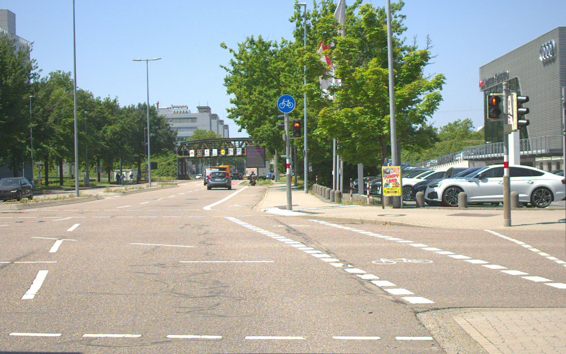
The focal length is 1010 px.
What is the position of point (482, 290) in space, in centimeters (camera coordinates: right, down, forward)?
(234, 135, 1175)

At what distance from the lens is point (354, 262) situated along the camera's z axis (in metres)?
14.6

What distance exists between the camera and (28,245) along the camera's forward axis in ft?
60.3

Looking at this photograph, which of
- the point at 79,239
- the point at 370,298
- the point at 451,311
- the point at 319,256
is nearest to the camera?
the point at 451,311

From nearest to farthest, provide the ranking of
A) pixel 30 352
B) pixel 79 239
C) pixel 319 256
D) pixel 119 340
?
pixel 30 352, pixel 119 340, pixel 319 256, pixel 79 239

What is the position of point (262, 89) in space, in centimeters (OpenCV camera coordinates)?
(-121, -539, 6529)

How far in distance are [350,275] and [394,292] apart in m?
1.72

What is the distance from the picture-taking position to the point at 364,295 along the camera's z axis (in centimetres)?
1137

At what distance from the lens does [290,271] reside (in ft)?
45.0

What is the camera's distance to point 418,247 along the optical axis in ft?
56.8

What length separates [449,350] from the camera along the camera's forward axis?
26.6ft

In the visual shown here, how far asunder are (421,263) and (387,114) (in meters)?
19.9

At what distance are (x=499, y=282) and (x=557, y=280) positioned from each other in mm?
797

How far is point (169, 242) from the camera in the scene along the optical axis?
19037 millimetres

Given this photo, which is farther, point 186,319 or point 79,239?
point 79,239

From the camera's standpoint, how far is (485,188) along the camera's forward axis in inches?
1273

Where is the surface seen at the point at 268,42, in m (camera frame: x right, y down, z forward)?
(-0.81, -8.46, 65.58)

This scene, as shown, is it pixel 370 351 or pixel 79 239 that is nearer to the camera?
pixel 370 351

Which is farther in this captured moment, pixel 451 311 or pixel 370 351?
pixel 451 311

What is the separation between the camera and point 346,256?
51.4ft

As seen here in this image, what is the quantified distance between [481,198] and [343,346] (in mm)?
24782

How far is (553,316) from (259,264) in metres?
5.79

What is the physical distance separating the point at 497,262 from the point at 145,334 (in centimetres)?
734
